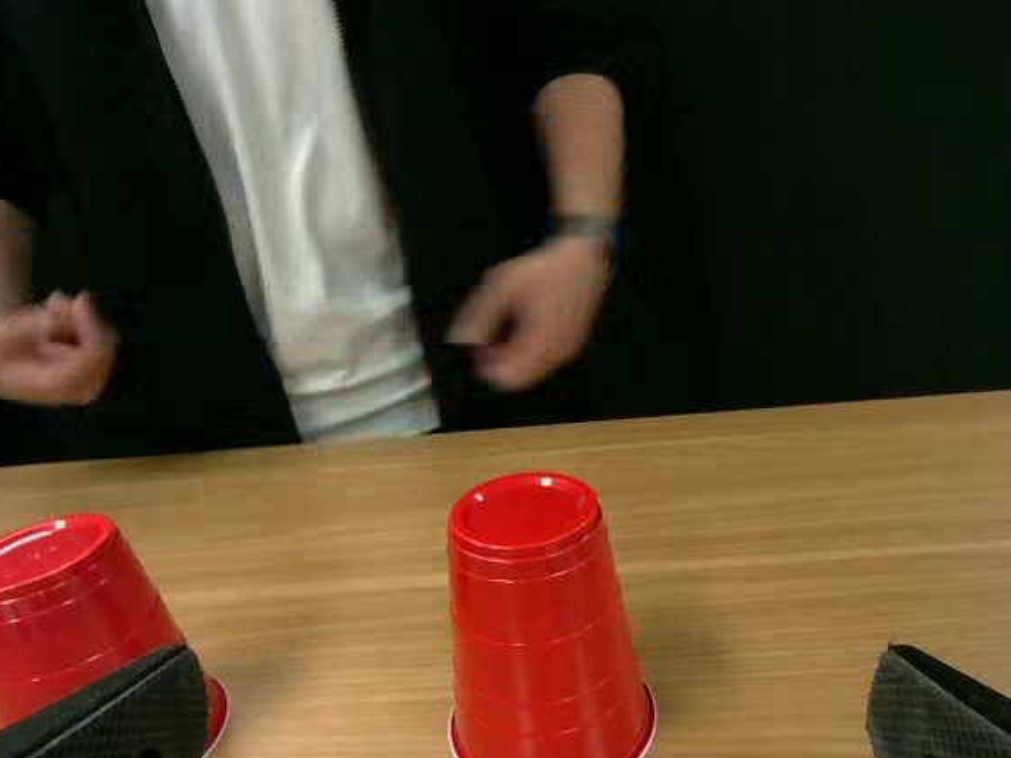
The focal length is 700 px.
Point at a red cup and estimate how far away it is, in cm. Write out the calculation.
Location: (555, 712)
Opposite edges: (453, 638), (630, 638)
Size in pixels = 630 - 453 = 177 px
Real size ~ 7.4 cm
Depth = focal length * real size / size in pixels = 700 * 7.4 / 177 = 29.3 cm
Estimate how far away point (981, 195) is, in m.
0.682
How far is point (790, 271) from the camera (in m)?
0.721
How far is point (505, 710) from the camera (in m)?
0.276
